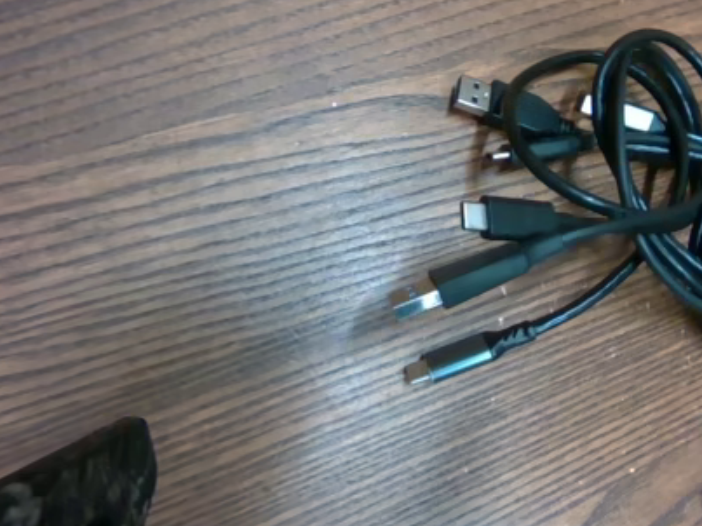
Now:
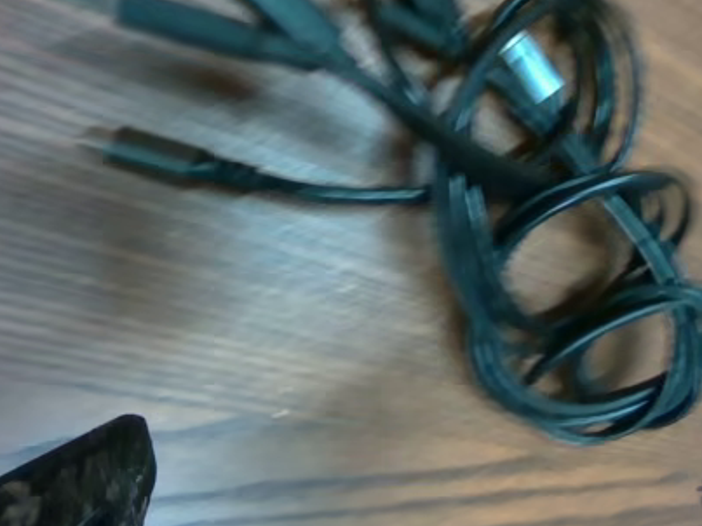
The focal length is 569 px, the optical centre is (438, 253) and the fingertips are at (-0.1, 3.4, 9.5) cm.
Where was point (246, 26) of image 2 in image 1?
[514, 248]
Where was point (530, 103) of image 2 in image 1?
[645, 141]
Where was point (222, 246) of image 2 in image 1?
[526, 383]
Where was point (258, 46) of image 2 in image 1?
[532, 255]
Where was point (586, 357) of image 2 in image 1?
out of view
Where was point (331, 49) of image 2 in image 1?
[569, 225]
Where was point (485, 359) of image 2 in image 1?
out of view
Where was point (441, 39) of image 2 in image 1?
[565, 143]
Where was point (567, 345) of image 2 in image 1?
out of view
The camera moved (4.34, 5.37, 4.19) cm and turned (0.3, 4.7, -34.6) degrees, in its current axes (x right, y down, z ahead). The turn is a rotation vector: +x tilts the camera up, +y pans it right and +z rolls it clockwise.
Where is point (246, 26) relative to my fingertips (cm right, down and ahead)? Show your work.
Same point in image 1: (514, 248)
Lens distortion: small
With the camera's turn undone = (514, 248) rotated by (-0.3, -4.7, 34.6) degrees = (458, 281)
Parallax in y = 281 - 26 = 255 px
Pixels from centre = 281 - 253 = 28 px
Depth = (focal length * move down - pixels from centre * move ahead) / parallax = (569 * 5.37 - 28 * 4.19) / 255 = (3055.53 - 117.32) / 255 = 2938.21 / 255 = 11.5 cm
Right of the camera = (x - centre x) * depth / focal length = (246 - 438) * 11.5 / 569 = -3.9 cm
Down from the camera = (y - centre y) * depth / focal length = (26 - 253) * 11.5 / 569 = -4.6 cm
Offset = (right, down, depth) - fingertips = (-3.9, -4.6, 11.5) - (-0.1, 3.4, 9.5) = (-3.8, -8.0, 2.0) cm
Would the fingertips close on that exact spot? no
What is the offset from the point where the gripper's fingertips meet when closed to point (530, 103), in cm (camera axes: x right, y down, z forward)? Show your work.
Same point in image 1: (645, 141)
Lens distortion: small
With the camera's turn undone = (645, 141) rotated by (-0.3, -4.7, 34.6) degrees = (621, 267)
Parallax in y = 267 - 103 = 164 px
Pixels from centre = 267 - 253 = 14 px
Depth = (focal length * move down - pixels from centre * move ahead) / parallax = (569 * 5.37 - 14 * 4.19) / 164 = (3055.53 - 58.66) / 164 = 2996.87 / 164 = 18.3 cm
Right of the camera = (x - centre x) * depth / focal length = (530 - 438) * 18.3 / 569 = 3.0 cm
Down from the camera = (y - centre y) * depth / focal length = (103 - 253) * 18.3 / 569 = -4.8 cm
Offset = (right, down, depth) - fingertips = (3.0, -4.8, 18.3) - (-0.1, 3.4, 9.5) = (3.1, -8.2, 8.8) cm
Would the fingertips close on that exact spot? no
